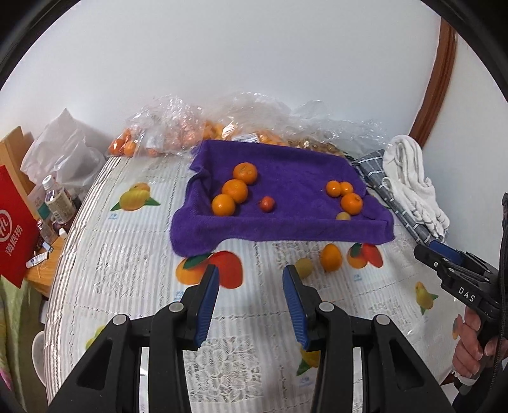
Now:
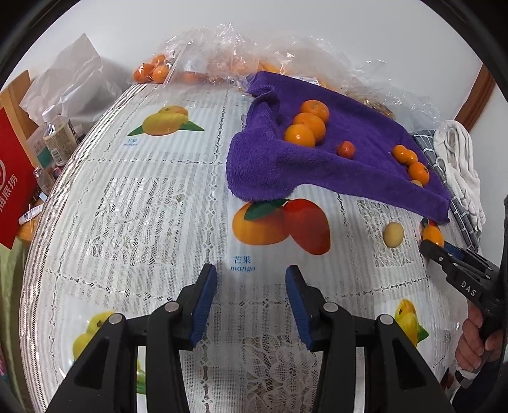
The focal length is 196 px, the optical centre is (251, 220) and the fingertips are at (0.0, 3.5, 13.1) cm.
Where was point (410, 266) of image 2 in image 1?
[328, 289]
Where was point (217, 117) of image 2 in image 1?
[169, 191]
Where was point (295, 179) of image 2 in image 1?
[217, 238]
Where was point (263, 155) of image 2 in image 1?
[189, 228]
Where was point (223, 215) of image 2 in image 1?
[170, 266]
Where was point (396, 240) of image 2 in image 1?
[307, 271]
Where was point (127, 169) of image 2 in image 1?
[113, 238]
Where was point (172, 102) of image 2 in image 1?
[139, 179]
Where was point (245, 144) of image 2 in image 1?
[179, 221]
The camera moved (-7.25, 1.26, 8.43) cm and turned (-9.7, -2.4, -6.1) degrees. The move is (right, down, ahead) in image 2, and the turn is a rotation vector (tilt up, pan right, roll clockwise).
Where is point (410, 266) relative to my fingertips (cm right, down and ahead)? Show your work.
Match in image 1: (328, 289)
Lens distortion: too large to triangulate
Depth ≈ 16.0 cm
Right of the camera ≈ 17.8 cm
Down from the camera ≈ 5.1 cm
Offset = (right, down, depth) - fingertips = (17.8, 5.1, 16.0) - (0.0, 3.5, 13.1) = (17.8, 1.6, 2.9) cm
Between the fingers? no
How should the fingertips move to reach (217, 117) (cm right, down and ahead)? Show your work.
Match in image 1: (169, 191)
Lens distortion: too large to triangulate
Depth ≈ 21.0 cm
Right of the camera ≈ -4.1 cm
Down from the camera ≈ -12.4 cm
Offset = (right, down, depth) - fingertips = (-4.1, -12.4, 21.0) - (0.0, 3.5, 13.1) = (-4.1, -15.9, 7.9) cm
Between the fingers? no
